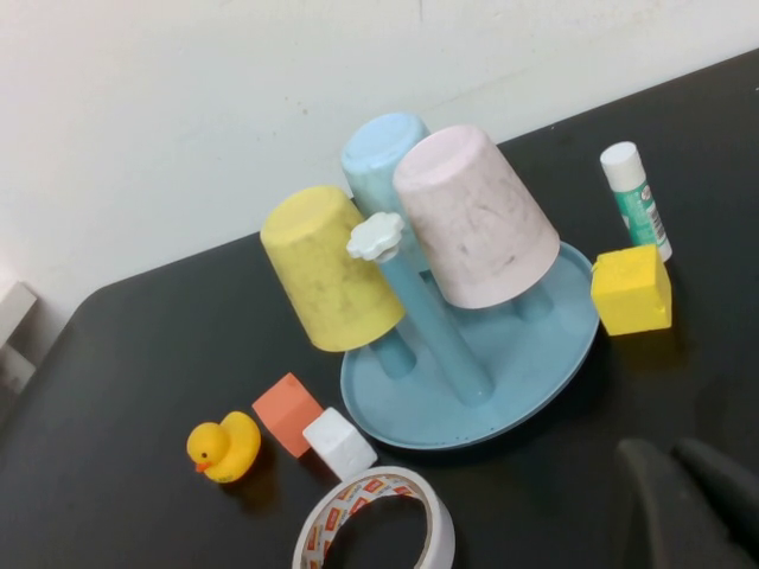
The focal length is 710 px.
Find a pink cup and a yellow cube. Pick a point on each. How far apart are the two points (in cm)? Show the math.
Pink cup: at (489, 240), depth ~ 35.6 cm
Yellow cube: at (631, 291), depth ~ 36.9 cm
Gap across the image ~ 7.9 cm
Depth gap = 36.9 - 35.6 = 1.3 cm
Straight-line distance = sqrt(gap across the image**2 + depth gap**2) = sqrt(7.9**2 + 1.3**2) = 8.0 cm
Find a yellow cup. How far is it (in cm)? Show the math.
Pixel: (346, 305)
Opposite edges: (295, 195), (366, 343)
Size in the image = sqrt((366 - 295)**2 + (343 - 195)**2) = 164 px
Actual size ~ 9.2 cm
Depth = focal length * actual size / size in the image = 710 * 9.2 / 164 = 39.8 cm
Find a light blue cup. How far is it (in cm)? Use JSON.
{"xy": [375, 148], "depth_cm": 40.0}
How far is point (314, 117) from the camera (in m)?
0.597
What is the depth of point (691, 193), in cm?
44.1
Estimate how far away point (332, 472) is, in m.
0.420
